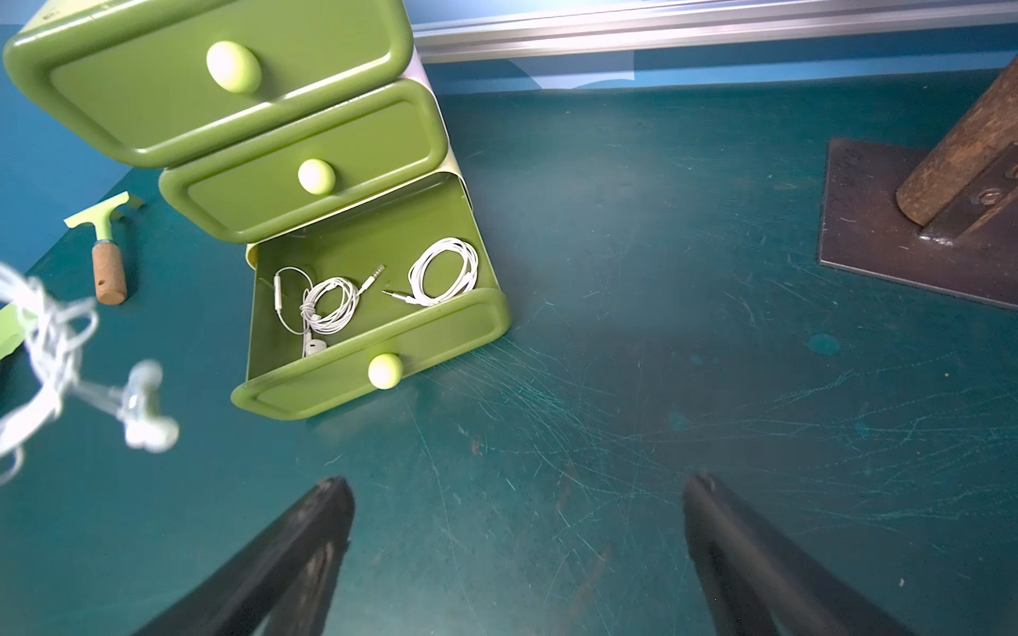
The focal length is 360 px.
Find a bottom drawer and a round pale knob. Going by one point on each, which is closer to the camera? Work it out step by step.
Bottom drawer: pixel (383, 232), depth ≈ 37.8 cm
Round pale knob: pixel (231, 62), depth ≈ 19.1 cm
Depths: 19.1 < 37.8
Closer to the camera: round pale knob
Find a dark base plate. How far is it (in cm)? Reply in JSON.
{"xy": [871, 241], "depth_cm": 29.1}
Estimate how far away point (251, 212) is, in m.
0.28
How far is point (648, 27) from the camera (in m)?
0.38
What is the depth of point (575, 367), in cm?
28.1
